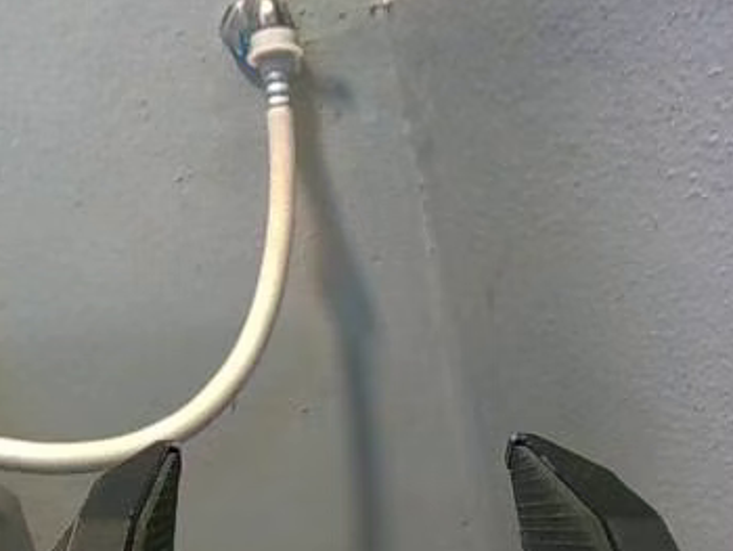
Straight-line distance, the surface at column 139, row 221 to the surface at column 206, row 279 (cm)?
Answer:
Roughly 6.4 cm.
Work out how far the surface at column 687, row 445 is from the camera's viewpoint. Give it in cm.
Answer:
That's 44.8 cm.
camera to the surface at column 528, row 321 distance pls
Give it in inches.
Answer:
Roughly 22.8 in.
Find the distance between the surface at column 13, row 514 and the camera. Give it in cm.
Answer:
Estimated at 46.5 cm.
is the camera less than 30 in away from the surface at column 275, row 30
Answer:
Yes
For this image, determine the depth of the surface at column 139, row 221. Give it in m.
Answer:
The surface at column 139, row 221 sits about 0.592 m away.
